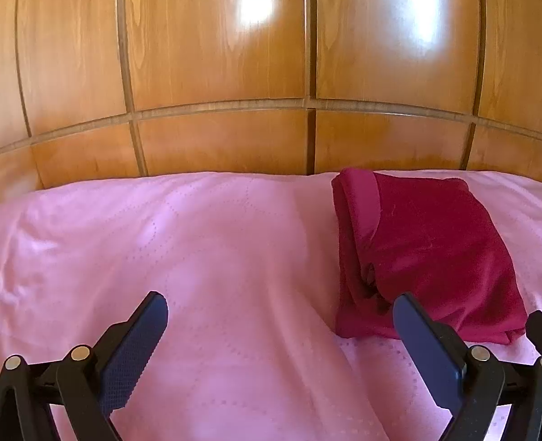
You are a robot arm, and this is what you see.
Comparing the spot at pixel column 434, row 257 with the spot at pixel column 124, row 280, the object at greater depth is the spot at pixel column 124, row 280.
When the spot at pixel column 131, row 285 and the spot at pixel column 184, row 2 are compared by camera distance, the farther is the spot at pixel column 184, row 2.
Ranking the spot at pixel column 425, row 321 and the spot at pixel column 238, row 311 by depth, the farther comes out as the spot at pixel column 238, row 311.
